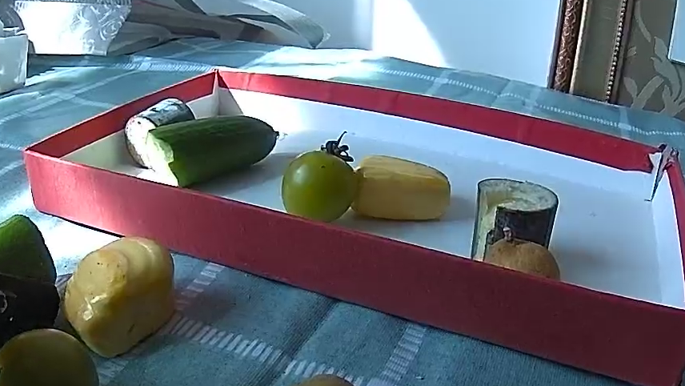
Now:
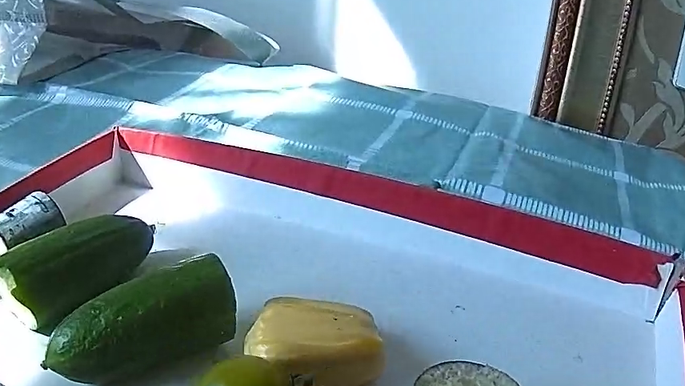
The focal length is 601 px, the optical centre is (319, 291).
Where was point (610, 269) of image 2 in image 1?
[614, 160]
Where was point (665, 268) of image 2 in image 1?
[655, 156]
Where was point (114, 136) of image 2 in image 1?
[214, 76]
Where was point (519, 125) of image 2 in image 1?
[538, 92]
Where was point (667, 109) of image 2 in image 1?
[665, 81]
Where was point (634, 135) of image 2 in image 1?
[637, 104]
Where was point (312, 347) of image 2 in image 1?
[399, 175]
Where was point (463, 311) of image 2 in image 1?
hidden
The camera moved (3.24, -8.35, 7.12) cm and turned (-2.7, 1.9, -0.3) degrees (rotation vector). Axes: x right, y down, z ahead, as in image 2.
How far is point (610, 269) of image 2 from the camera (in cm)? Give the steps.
Same point in image 1: (614, 160)
Lens distortion: too large to triangulate
Depth by eye ~ 25.9 cm
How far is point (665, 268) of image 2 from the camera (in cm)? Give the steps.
Same point in image 1: (655, 156)
Lens distortion: too large to triangulate
Depth by eye ~ 24.7 cm
